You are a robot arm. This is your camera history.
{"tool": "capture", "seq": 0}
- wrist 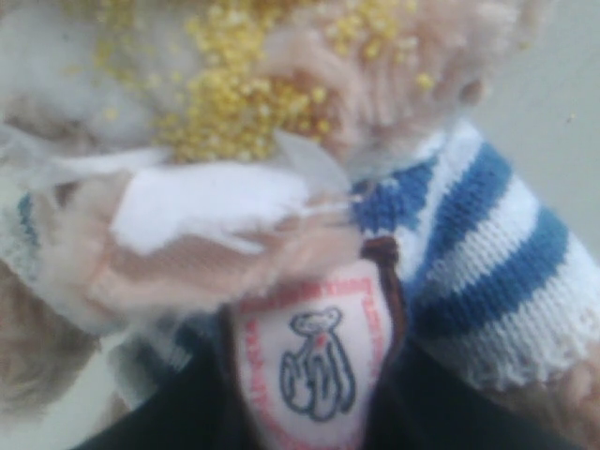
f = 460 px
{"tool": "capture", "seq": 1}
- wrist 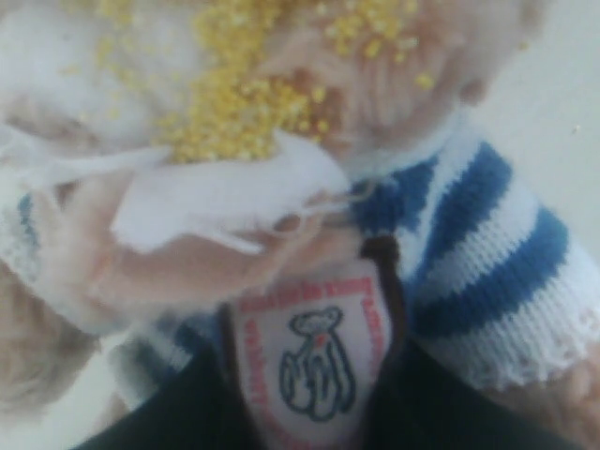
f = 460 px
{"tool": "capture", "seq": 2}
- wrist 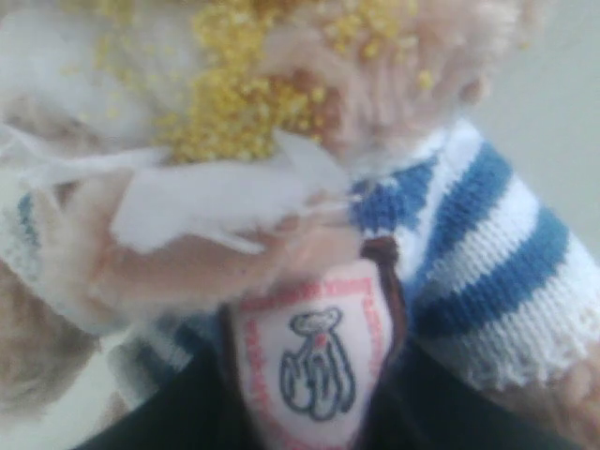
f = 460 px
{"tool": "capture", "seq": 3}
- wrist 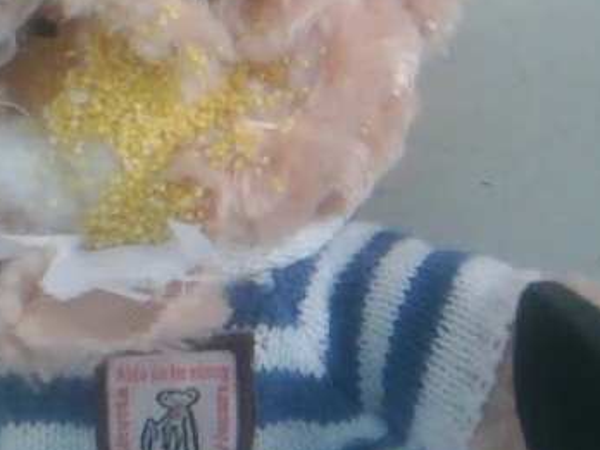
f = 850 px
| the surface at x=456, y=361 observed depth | 17.6 cm |
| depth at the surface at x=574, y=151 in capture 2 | 20.7 cm |
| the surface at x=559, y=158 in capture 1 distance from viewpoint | 21.0 cm |
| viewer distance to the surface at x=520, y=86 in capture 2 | 19.8 cm |
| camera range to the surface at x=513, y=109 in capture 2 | 20.2 cm |
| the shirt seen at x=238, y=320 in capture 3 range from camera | 16.9 cm |
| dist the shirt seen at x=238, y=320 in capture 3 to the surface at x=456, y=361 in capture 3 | 4.4 cm |
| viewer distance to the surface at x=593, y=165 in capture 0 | 21.1 cm |
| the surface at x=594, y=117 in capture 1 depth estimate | 20.2 cm |
